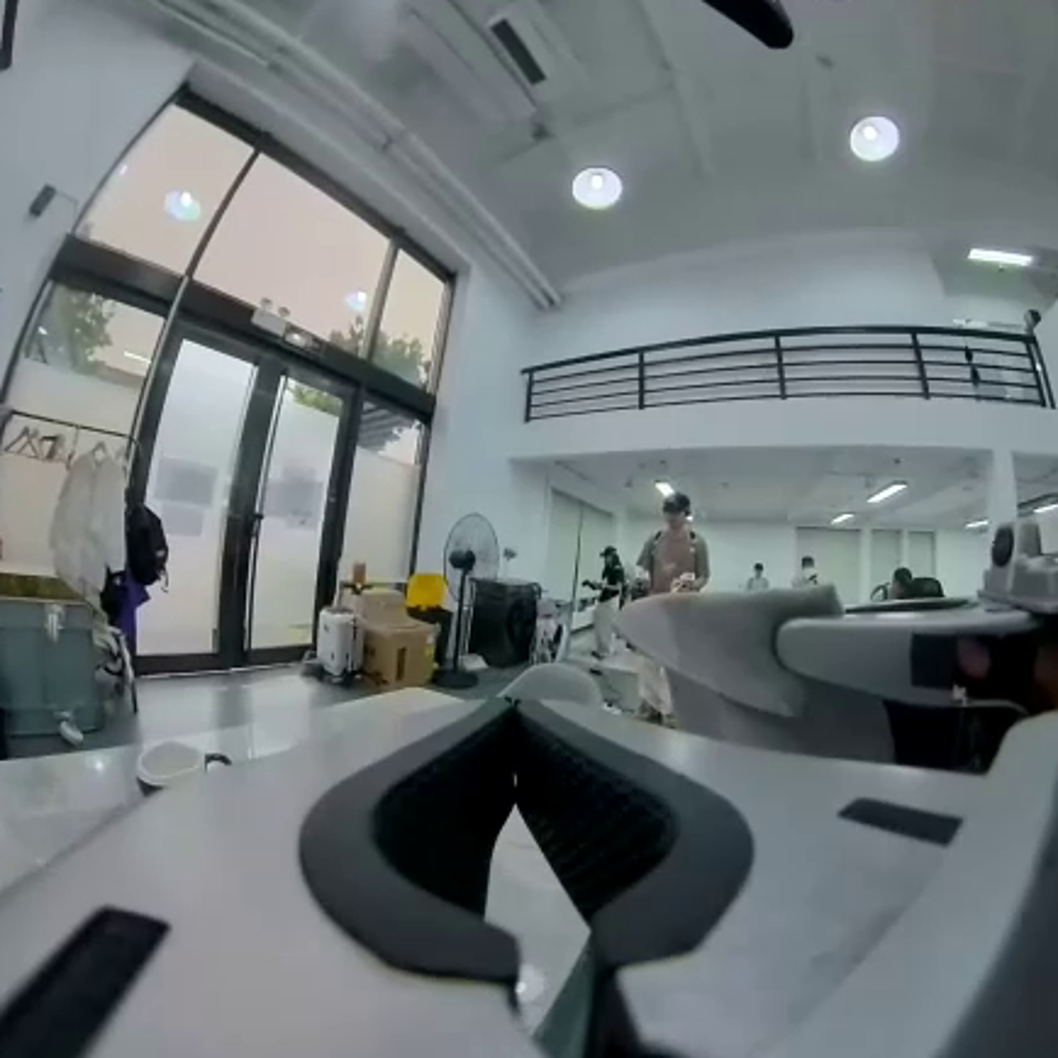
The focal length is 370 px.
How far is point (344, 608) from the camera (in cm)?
265.9
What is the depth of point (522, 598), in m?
3.613
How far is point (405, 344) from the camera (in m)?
3.554
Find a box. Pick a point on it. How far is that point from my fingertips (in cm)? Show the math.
Where the fingertips would meet: pixel (535, 691), depth ≈ 11.0 cm
Box: pixel (398, 654), depth ≈ 256.1 cm
Forward = object depth - fingertip depth = 256.1 - 11.0 = 245.1 cm
Right of the fingertips ≈ -82.7 cm
Down from the fingertips ≈ 92.5 cm
Distance = √(forward² + right² + down²) = √(245.1² + (-82.7)² + 92.5²) = 274.7 cm
